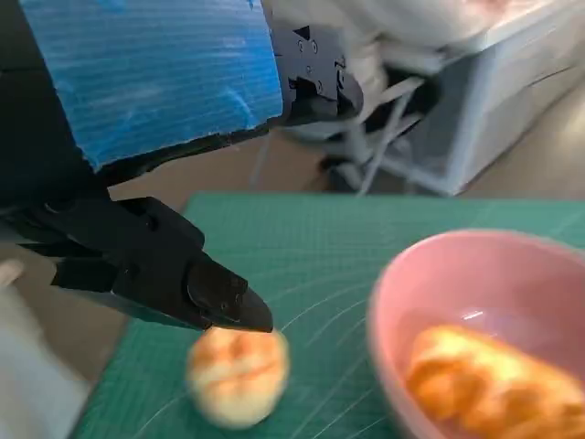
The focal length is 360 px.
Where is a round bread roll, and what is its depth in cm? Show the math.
Position in the image: (236, 368)
Edge pixels: (187, 375), (285, 382)
Size in pixels = √((285 − 187)² + (382 − 375)²) = 98 px
True size ≈ 7.2 cm
Distance = focal length × true size / size in pixels = 360 × 7.2 / 98 = 26.4 cm
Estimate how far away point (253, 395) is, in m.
0.246
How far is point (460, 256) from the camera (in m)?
0.294
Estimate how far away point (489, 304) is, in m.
0.305
